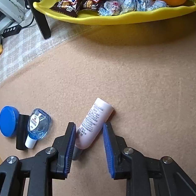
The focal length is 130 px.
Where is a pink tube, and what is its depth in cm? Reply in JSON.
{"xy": [94, 123], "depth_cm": 12.3}
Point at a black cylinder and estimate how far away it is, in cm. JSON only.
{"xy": [22, 131], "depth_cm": 15.5}
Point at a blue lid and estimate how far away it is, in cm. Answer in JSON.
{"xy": [9, 124], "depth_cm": 16.7}
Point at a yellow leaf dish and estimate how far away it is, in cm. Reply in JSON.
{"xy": [130, 16], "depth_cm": 9.8}
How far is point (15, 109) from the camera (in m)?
0.18
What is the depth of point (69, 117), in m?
0.15
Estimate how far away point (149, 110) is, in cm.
12.3
